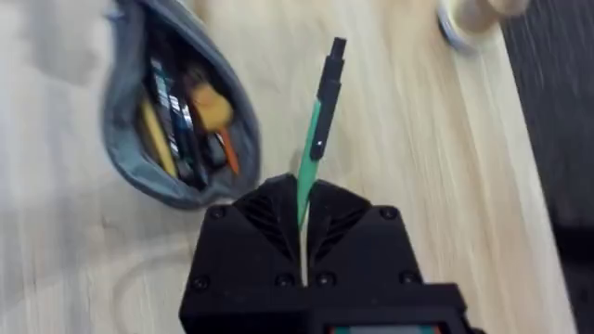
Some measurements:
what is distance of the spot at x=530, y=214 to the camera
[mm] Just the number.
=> 444
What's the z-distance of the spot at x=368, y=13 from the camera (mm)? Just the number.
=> 432
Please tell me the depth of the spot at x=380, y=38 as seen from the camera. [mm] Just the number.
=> 431
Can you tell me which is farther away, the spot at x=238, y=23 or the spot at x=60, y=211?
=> spot at x=238, y=23
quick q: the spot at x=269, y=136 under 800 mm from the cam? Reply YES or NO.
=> YES
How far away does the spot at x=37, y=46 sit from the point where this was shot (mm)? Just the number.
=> 343
